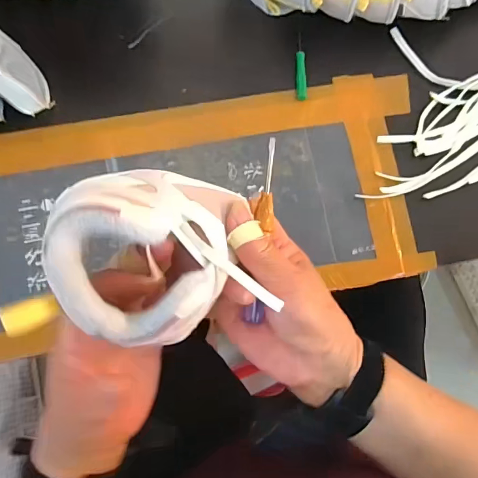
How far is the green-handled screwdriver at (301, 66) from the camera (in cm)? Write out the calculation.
Opposite edges: (300, 32), (300, 100)
Physical size parallel to the image plane ≈ 6.8 cm
Size in pixels = 100 - 32 = 68 px
Focal length ≈ 400 px
Depth = focal length * physical size / size in pixels = 400 * 6.8 / 68 = 40.0 cm
